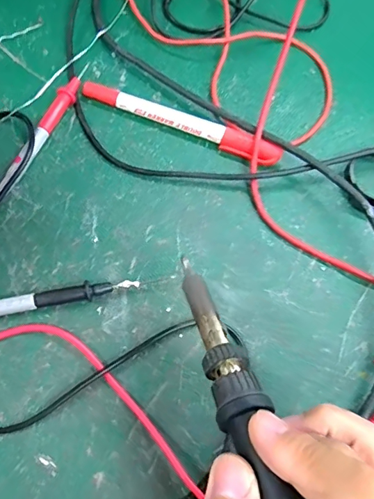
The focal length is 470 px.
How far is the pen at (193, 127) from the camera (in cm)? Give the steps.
Opposite edges: (83, 83), (281, 157)
Physical size across the view ~ 14.1 cm
Size in the image = sqrt((281 - 83)**2 + (157 - 83)**2) = 211 px
Depth = focal length * physical size / size in the image = 470 * 14.1 / 211 = 31.4 cm
